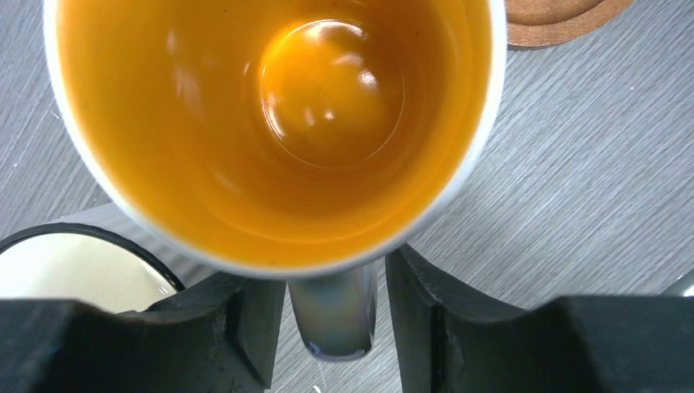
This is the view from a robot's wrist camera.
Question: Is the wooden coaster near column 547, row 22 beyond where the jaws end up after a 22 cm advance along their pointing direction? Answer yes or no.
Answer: no

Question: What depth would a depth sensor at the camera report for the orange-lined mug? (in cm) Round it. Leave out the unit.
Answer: 17

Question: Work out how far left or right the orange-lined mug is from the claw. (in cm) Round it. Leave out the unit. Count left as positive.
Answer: +3

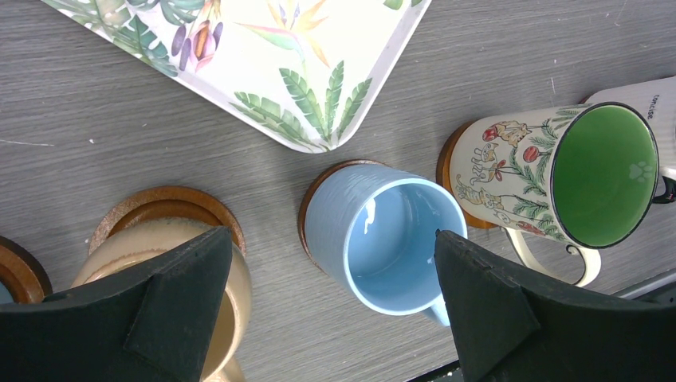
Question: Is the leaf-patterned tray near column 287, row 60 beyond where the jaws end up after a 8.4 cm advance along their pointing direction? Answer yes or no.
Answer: yes

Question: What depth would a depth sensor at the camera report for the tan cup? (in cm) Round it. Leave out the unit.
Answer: 18

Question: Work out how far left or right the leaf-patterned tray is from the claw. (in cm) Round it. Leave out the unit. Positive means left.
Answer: +4

